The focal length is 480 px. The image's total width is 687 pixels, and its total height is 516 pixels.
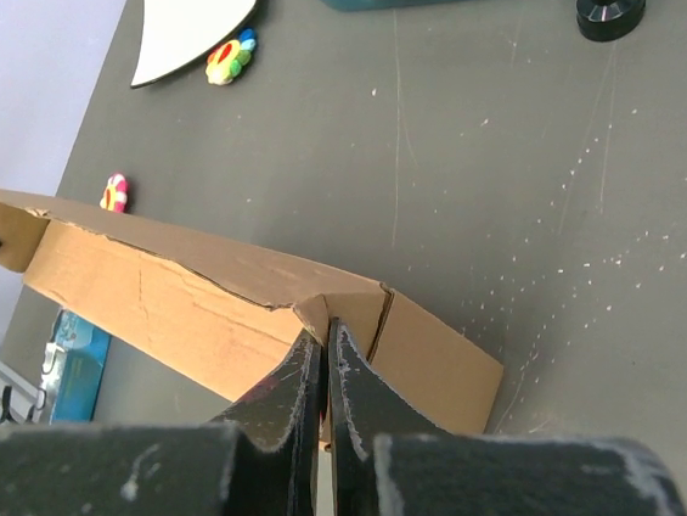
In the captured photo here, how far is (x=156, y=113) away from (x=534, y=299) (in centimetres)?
51.8

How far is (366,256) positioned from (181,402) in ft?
0.776

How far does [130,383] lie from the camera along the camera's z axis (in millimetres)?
506

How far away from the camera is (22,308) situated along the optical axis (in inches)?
26.79

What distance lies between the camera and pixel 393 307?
0.566 ft

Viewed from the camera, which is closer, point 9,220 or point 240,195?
point 9,220

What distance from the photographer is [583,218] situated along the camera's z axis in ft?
1.018

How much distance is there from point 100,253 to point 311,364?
20.1 cm

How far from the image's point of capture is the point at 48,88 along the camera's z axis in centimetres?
70.8

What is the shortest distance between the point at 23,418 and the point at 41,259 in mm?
414

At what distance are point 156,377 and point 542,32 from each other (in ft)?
1.537

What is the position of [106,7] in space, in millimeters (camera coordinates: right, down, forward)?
(-377, -397, 753)

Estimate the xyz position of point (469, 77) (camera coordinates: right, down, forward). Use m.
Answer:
(0.101, -0.144, 0.382)

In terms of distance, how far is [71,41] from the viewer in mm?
721

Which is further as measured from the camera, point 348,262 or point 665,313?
point 348,262

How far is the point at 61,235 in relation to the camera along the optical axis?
287 mm

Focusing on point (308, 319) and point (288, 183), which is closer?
point (308, 319)

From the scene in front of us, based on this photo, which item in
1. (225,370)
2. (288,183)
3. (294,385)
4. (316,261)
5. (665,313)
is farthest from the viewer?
(288,183)

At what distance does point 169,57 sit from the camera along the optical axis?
59.7 cm

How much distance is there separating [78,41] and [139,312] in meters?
0.689

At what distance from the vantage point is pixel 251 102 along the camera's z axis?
51.6 cm

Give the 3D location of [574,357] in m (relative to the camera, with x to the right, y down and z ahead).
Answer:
(0.142, 0.061, 0.292)

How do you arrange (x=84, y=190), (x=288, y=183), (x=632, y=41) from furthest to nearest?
(x=84, y=190) > (x=288, y=183) > (x=632, y=41)
